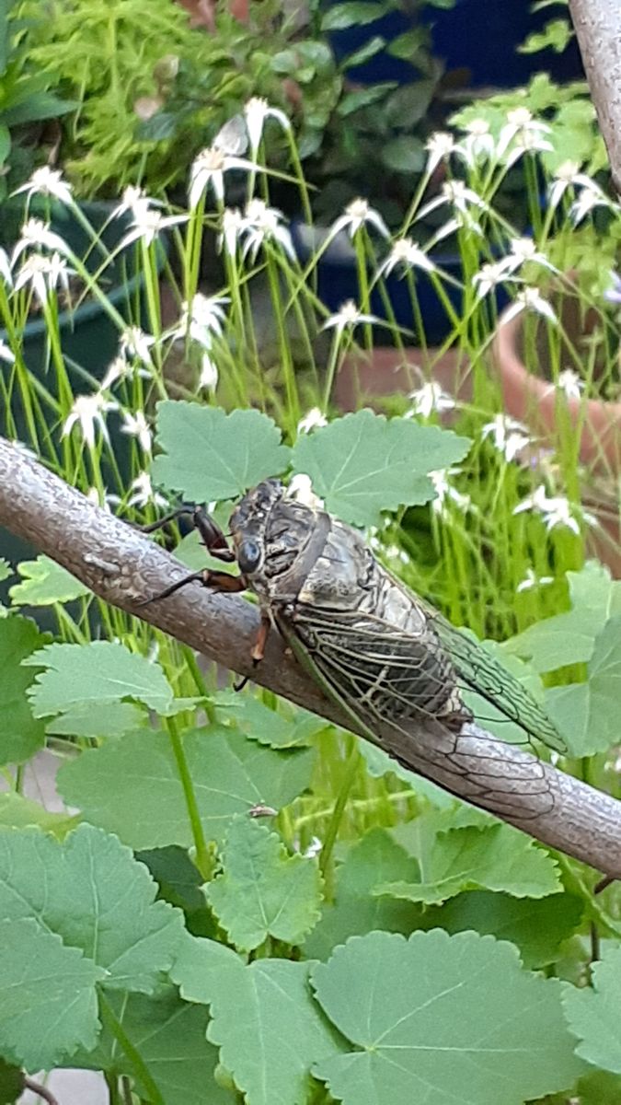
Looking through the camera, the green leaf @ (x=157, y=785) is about 25.7 cm away.
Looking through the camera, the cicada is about 23.7 cm away.
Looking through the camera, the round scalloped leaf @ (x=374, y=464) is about 26.0 cm away.
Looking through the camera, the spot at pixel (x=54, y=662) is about 24.4 cm away.
